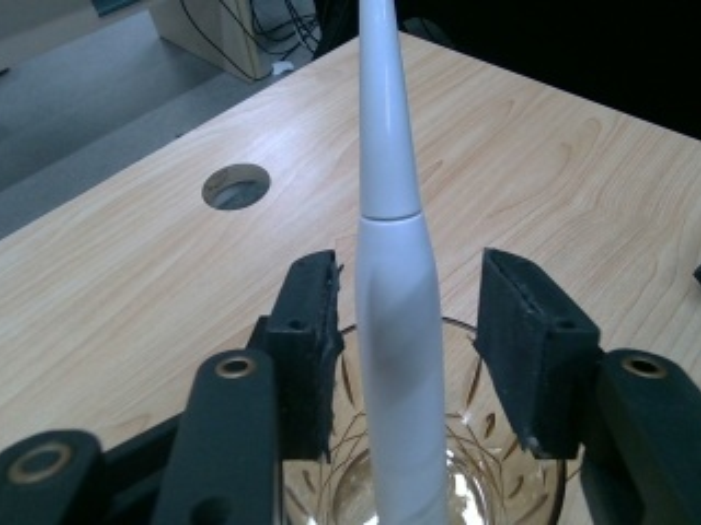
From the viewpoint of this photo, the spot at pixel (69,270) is 30.5cm away.
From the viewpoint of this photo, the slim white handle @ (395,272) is 9.1cm away.
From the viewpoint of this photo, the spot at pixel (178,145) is 37.9cm away.
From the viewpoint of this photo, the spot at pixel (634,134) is 34.6cm away.
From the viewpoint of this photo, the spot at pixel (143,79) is 161.6cm away.
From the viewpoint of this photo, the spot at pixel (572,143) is 34.6cm away.
